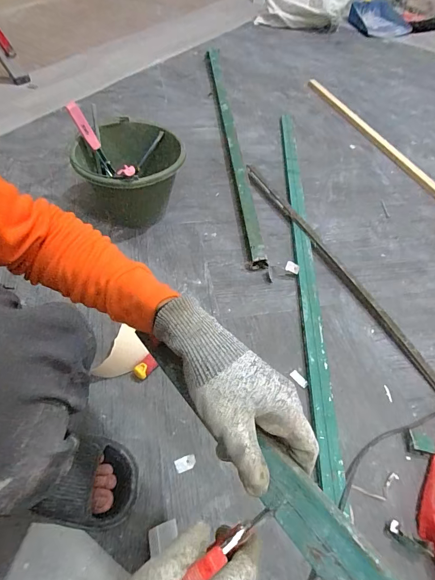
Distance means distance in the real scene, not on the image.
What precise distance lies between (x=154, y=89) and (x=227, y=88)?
290mm

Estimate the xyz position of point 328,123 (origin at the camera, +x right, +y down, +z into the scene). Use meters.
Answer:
(0.400, -0.597, 1.267)

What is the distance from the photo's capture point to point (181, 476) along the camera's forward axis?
53.4 centimetres

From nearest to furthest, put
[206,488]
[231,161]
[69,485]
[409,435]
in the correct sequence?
[69,485], [206,488], [409,435], [231,161]

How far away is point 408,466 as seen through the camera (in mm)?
566

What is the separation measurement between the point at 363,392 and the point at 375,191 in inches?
25.68

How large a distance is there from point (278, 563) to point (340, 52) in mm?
2058

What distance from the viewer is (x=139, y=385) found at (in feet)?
2.05

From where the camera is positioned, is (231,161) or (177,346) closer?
(177,346)

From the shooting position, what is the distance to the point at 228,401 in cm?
26.6

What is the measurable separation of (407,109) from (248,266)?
1.11m

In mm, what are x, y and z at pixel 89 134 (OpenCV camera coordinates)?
(-287, -349, 781)

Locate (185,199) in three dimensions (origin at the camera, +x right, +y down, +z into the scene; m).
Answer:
(-0.091, -0.248, 0.960)

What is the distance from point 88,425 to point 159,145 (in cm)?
67.3

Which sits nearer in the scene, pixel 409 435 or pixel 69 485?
pixel 69 485

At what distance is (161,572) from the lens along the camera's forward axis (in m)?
0.24

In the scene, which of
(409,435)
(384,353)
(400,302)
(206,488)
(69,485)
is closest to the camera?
(69,485)

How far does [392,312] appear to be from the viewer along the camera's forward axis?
76.7 cm

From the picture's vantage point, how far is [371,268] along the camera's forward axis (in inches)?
33.21

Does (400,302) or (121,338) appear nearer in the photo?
(121,338)

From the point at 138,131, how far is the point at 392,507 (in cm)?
93.4

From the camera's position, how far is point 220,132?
1170mm

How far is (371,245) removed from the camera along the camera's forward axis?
2.913 ft
